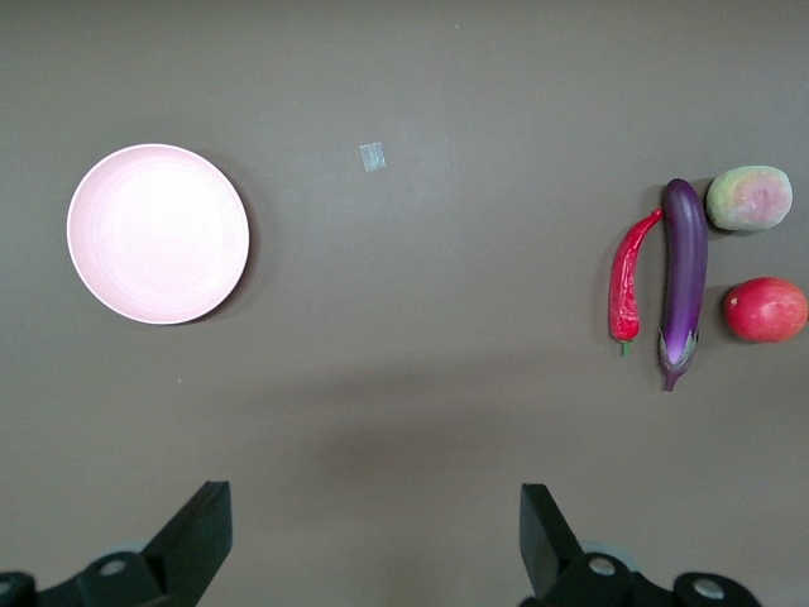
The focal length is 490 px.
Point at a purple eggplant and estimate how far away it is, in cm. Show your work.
Pixel: (687, 226)
Endpoints: (682, 375), (686, 181)
Span in the image = √((686 − 682)² + (375 − 181)²) = 194 px
True span ≈ 22.7 cm
Distance = focal length × true span ÷ span in the image = 490 × 22.7 ÷ 194 = 57.3 cm
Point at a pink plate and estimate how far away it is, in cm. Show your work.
Pixel: (158, 237)
Endpoints: (67, 233), (248, 233)
Span in the image = 248 − 67 = 181 px
True span ≈ 19.6 cm
Distance = focal length × true span ÷ span in the image = 490 × 19.6 ÷ 181 = 53.1 cm
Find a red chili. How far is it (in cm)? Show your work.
Pixel: (625, 323)
Endpoints: (617, 339), (641, 220)
Span in the image = √((641 − 617)² + (339 − 220)²) = 121 px
True span ≈ 14.3 cm
Distance = focal length × true span ÷ span in the image = 490 × 14.3 ÷ 121 = 57.9 cm
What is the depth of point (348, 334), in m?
0.581
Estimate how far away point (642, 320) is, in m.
0.596
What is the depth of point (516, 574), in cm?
62.4
